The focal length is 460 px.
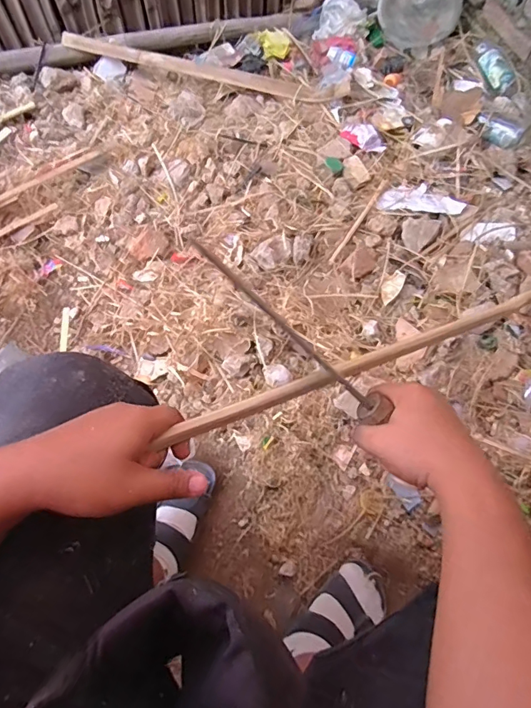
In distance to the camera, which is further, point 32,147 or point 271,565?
point 32,147

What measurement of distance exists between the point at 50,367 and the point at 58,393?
2.9 centimetres

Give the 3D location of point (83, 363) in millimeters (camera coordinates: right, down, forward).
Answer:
(-168, 8, 425)

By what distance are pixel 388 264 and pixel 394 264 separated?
0.038ft

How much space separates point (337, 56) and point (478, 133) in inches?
16.46

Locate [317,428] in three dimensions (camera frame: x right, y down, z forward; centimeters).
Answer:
(9.0, 12.8, 79.6)

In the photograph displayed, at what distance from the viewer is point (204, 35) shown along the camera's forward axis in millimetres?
1214

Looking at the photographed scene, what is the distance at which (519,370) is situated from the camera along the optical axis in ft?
2.700

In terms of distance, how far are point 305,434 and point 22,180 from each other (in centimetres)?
82.5

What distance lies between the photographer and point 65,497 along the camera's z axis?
0.311 metres

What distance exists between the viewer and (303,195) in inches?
39.70

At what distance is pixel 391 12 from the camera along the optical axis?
46.69 inches

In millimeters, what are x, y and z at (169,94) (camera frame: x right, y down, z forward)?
(-244, -664, 1150)

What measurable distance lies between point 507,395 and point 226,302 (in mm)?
538

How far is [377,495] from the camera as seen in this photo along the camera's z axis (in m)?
0.765

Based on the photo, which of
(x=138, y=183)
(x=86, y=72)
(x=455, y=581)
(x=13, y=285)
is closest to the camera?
(x=455, y=581)

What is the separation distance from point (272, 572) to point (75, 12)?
131.5cm

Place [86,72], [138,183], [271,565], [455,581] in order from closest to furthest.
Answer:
[455,581]
[271,565]
[138,183]
[86,72]

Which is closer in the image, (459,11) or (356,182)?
(356,182)

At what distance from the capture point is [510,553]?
0.983ft

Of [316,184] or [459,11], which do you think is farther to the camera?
[459,11]

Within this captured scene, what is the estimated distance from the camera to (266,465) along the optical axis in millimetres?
785

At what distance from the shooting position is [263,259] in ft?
3.038
